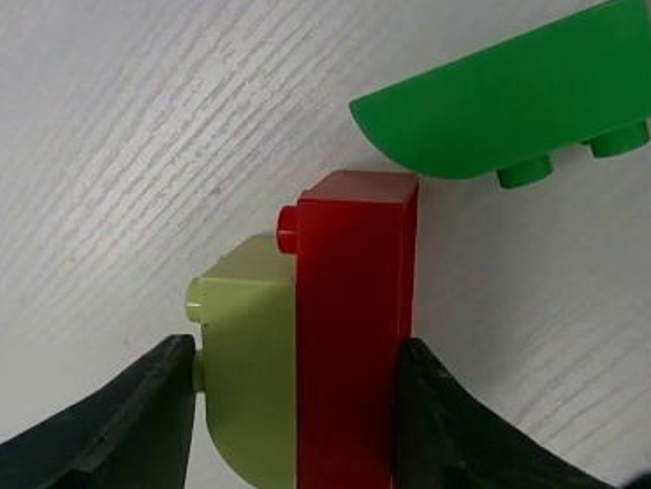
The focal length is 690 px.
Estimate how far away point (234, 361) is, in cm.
13.4
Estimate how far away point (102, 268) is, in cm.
17.2
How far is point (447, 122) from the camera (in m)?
0.112
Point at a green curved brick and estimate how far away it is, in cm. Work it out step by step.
Position in the image: (577, 80)
Edge pixels: (493, 45), (545, 176)
Apparent span = √((545 - 493)² + (176 - 45)²) = 141 px
Real span ≈ 2.3 cm
Distance from the camera = focal length · real span / apparent span = 690 · 2.3 / 141 = 11.3 cm
